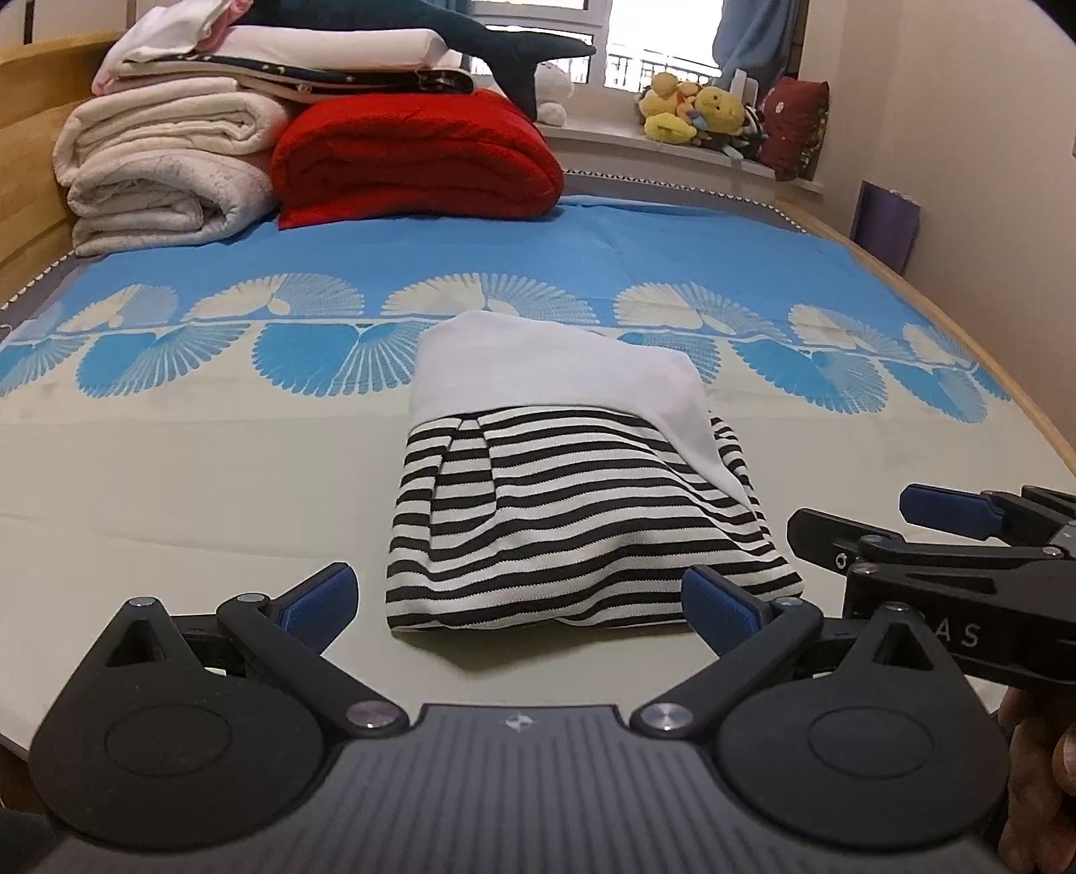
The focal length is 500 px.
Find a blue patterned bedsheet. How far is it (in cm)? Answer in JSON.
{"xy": [341, 302], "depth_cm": 62.2}
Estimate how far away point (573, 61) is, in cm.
178.5
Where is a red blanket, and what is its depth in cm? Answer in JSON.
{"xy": [364, 156], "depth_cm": 78.7}
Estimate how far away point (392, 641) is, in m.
0.282
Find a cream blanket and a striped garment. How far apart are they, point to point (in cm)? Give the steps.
Cream blanket: at (166, 195), depth ≈ 74.0 cm
Striped garment: at (532, 514), depth ≈ 28.5 cm
Offset across the image ≈ 93.8 cm
Depth offset = 74.0 - 28.5 = 45.5 cm
Total distance = √(offset across the image² + depth offset²) = √(93.8² + 45.5²) = 104.3 cm
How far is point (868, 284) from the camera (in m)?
0.923
